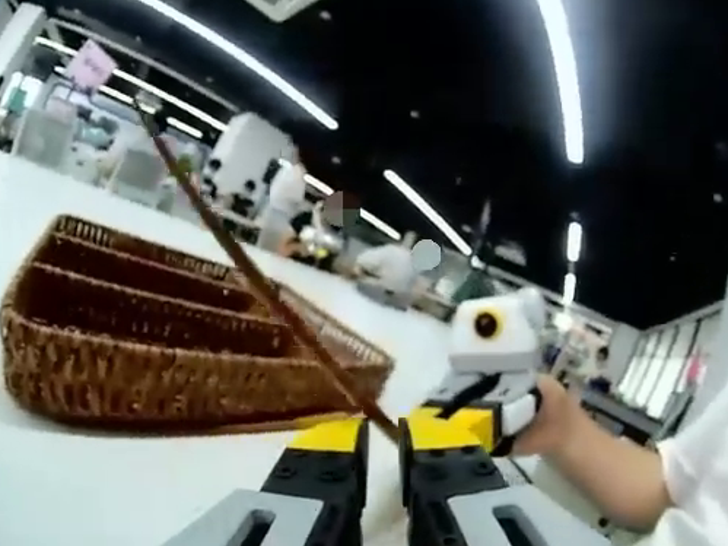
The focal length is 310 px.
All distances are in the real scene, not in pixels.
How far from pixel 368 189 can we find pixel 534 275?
2.98 meters

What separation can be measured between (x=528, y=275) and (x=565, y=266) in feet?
2.09

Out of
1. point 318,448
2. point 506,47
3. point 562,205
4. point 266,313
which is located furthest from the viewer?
point 562,205

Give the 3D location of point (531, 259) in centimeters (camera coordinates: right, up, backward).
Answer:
(263.1, 24.1, -434.5)

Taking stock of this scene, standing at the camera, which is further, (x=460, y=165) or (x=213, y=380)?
(x=460, y=165)

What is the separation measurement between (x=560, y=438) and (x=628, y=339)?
18.252ft

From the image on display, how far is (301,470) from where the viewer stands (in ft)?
0.22

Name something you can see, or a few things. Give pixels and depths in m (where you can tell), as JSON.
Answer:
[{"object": "wicker basket", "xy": [149, 367], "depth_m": 0.122}, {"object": "thin brown utensil", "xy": [254, 272]}]

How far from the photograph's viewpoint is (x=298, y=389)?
21.2 centimetres

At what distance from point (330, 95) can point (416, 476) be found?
367.2 cm

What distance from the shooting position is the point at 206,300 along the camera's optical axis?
303 millimetres

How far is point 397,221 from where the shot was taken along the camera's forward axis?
4786 mm

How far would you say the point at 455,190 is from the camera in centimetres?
409.5

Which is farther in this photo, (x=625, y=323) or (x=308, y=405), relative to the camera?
(x=625, y=323)

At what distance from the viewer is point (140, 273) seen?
0.24 metres

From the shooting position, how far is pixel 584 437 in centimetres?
20.9

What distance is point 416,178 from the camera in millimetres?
4257

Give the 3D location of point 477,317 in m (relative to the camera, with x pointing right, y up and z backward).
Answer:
(0.093, -0.036, -0.239)
